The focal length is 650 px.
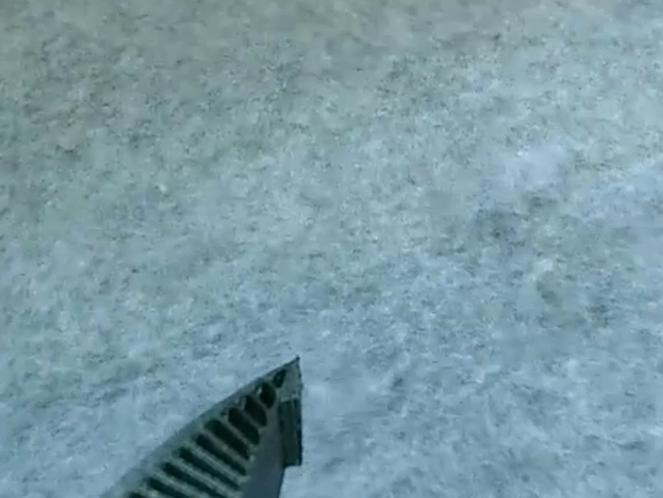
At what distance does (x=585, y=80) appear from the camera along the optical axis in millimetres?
235

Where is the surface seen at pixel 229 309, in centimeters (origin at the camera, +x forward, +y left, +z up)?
(22.3, 3.5, -2.1)

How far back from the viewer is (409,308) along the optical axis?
0.213 meters

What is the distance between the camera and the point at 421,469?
0.194 metres

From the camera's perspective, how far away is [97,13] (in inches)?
11.24

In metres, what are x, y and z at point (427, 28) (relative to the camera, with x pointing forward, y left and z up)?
(0.255, -0.036, 0.083)

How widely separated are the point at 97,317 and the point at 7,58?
129 millimetres

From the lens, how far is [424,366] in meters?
0.205

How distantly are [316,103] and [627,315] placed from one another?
13.2 centimetres

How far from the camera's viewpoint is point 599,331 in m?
0.201

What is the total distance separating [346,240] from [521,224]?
5.9 cm

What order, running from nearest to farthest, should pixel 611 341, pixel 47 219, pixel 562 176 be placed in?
pixel 611 341, pixel 562 176, pixel 47 219

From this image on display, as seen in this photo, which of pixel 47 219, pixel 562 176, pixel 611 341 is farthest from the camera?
pixel 47 219

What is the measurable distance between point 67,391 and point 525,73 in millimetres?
195

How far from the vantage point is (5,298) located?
0.240 metres

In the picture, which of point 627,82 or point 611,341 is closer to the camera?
point 611,341

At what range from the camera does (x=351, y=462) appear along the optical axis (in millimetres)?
198

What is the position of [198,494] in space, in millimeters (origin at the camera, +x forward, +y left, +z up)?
(91, 19, -35)

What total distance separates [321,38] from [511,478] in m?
0.175

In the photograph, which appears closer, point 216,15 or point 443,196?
point 443,196

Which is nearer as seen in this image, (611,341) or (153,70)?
(611,341)

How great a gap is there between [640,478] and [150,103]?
0.709 ft

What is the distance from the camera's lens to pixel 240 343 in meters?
0.218
